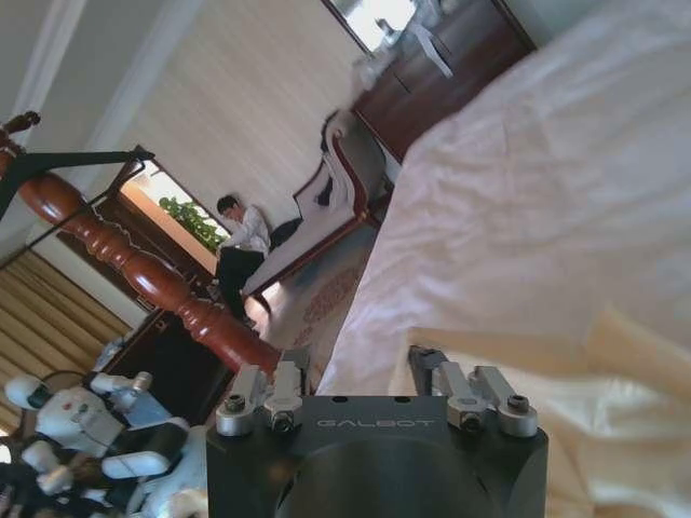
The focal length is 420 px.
- Is pixel 281,59 or is pixel 215,128 the farther one from the camera? Reply in plain English.
- When pixel 281,59 and pixel 215,128 are compared by camera distance, the farther is pixel 215,128.
- Under 9.4 feet from the camera, pixel 236,80? True or false?
- False.
- Say the depth of pixel 550,37. Measure in feet. Roughly is fine. Reply in plain English.
- In this image, the depth of pixel 550,37 is roughly 10 feet.
- Which is farther from the spot the photo was taken from, pixel 123,384 or pixel 190,119? Reply in plain English.
- Given pixel 123,384 and pixel 190,119, the farther one from the lens is pixel 190,119.
- How far away does pixel 292,135 sit from the point where this was shot in feet? Roughly is fine. Reply in plain English.
- The distance between the camera and pixel 292,135 comes out to 13 feet.
- Can you estimate how far pixel 215,128 is from pixel 190,119 in feet? Roughly is fine. Reply in plain English.
- The 3D distance between pixel 190,119 and pixel 215,128 comes to 1 foot.
- Could you tell me how far apart pixel 123,384 and pixel 292,135 really are in feet? Roughly is fine. Reply in plain English.
- Pixel 292,135 lies at a distance from pixel 123,384 of about 8 feet.
